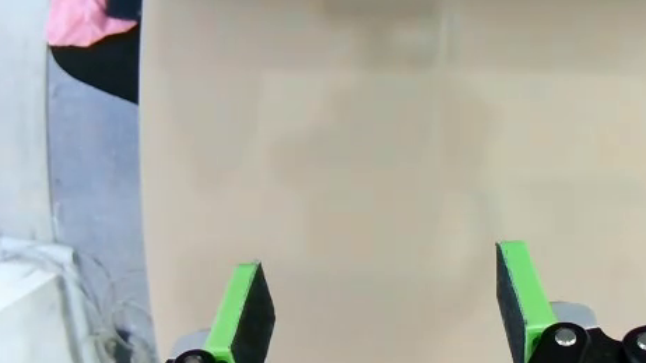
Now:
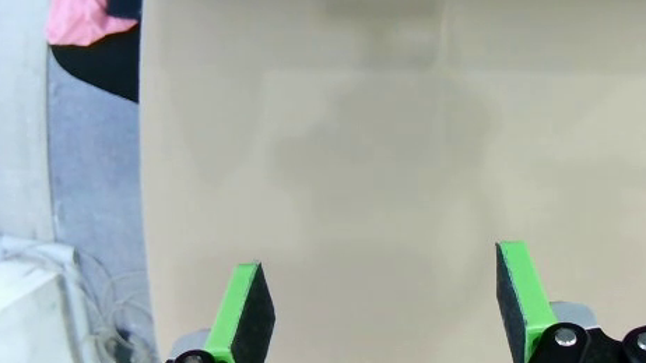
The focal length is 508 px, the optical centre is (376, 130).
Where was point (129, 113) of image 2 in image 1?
[128, 114]
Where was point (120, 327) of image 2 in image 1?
[120, 328]
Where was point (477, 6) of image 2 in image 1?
[475, 7]
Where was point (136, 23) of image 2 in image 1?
[135, 24]
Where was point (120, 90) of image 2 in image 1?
[120, 90]
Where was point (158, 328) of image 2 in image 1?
[158, 329]
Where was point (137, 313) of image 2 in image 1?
[137, 314]
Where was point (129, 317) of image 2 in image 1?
[128, 318]
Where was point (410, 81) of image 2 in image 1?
[409, 82]
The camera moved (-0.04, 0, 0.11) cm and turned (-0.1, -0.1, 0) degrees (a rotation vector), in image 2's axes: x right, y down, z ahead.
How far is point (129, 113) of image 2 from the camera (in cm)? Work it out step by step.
Same point in image 1: (128, 114)
Lens distortion: too large to triangulate
Depth ≈ 131.1 cm
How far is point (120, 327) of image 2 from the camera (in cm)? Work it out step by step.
Same point in image 1: (120, 328)
Lens distortion: too large to triangulate
Depth ≈ 142.1 cm
